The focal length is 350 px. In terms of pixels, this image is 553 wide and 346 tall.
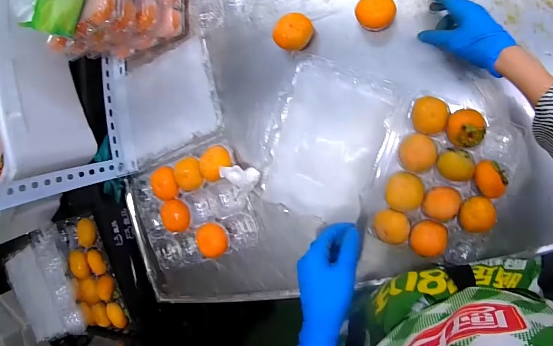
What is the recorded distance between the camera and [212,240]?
0.544 metres

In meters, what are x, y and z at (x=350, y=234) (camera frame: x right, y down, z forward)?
(0.083, 0.071, 0.392)

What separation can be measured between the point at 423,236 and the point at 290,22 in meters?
0.347

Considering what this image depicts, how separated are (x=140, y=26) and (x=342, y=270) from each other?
46.3 centimetres

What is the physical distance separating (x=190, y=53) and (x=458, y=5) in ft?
1.352

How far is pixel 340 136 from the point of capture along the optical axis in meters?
0.486

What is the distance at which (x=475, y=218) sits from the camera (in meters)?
0.410

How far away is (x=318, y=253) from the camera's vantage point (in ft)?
1.300

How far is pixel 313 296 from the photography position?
0.376 m

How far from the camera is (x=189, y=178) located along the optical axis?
54.3 cm

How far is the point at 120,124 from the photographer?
2.059ft

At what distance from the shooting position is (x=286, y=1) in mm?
497

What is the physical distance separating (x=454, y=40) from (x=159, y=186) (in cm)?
48.4

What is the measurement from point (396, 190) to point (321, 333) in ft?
0.681

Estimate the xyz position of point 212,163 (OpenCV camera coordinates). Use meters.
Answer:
(-0.097, -0.013, 0.521)

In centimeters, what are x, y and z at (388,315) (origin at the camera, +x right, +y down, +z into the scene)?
(13.0, 18.1, 39.7)

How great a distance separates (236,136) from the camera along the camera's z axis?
555 mm

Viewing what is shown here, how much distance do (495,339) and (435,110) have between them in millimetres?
311
